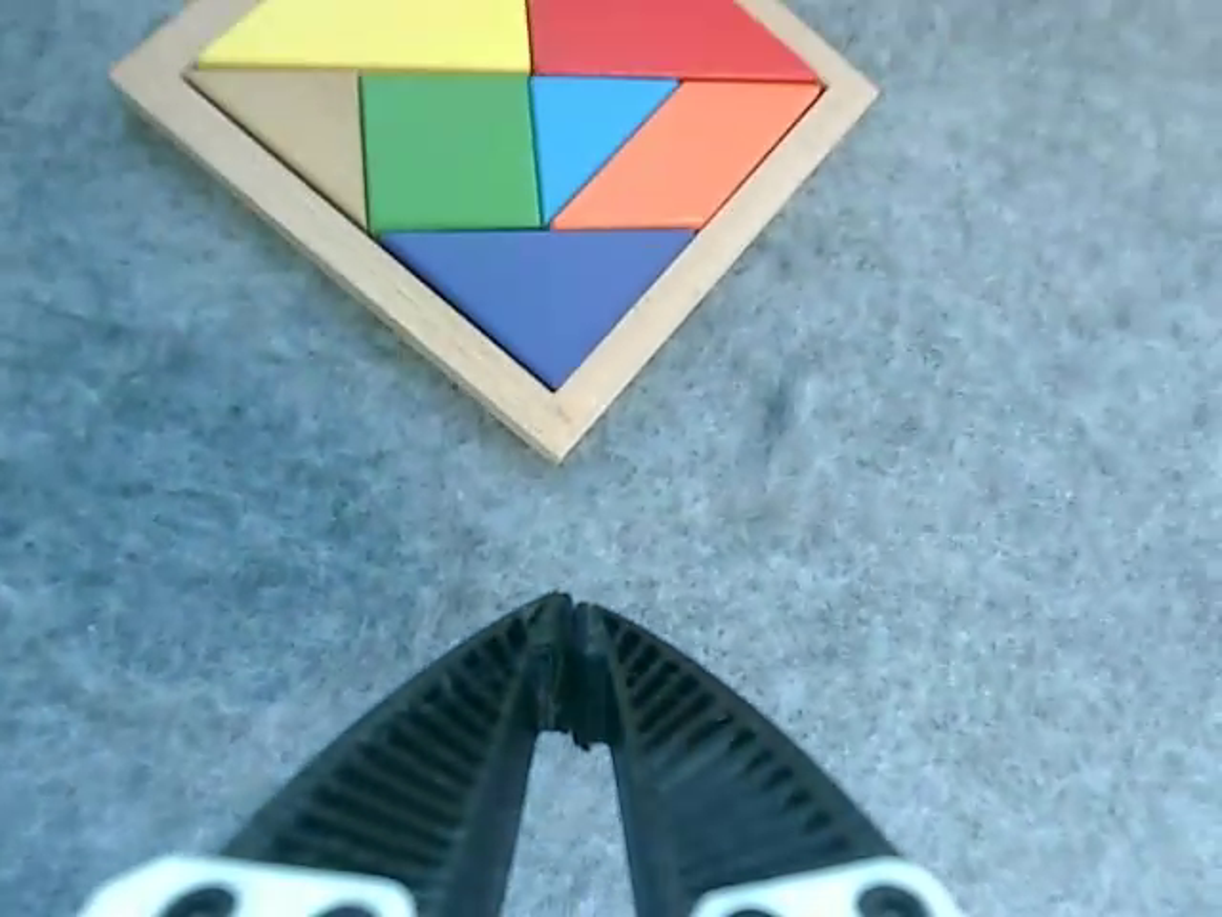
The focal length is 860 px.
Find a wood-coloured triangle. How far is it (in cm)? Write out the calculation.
Location: (302, 113)
Edges: (273, 154), (342, 70)
Span in pixels = √((342 - 273)² + (154 - 70)²) = 109 px
Actual span ≈ 2.4 cm
Depth = focal length · actual span / span in pixels = 860 · 2.4 / 109 = 18.9 cm
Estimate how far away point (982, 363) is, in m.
0.21
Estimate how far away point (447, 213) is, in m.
0.18
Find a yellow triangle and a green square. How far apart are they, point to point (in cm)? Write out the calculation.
Yellow triangle: at (281, 33), depth ≈ 18.2 cm
Green square: at (447, 134), depth ≈ 18.4 cm
Gap across the image ≈ 4.0 cm
Depth gap = 18.4 - 18.2 = 0.2 cm
Total distance = √(gap across the image² + depth gap²) = √(4.0² + 0.2²) = 4.0 cm
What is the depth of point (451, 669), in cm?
10.7
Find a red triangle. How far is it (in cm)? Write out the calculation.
Location: (680, 39)
Edges: (531, 36), (779, 41)
Span in pixels = √((779 - 531)² + (41 - 36)²) = 248 px
Actual span ≈ 5.9 cm
Depth = focal length · actual span / span in pixels = 860 · 5.9 / 248 = 20.5 cm
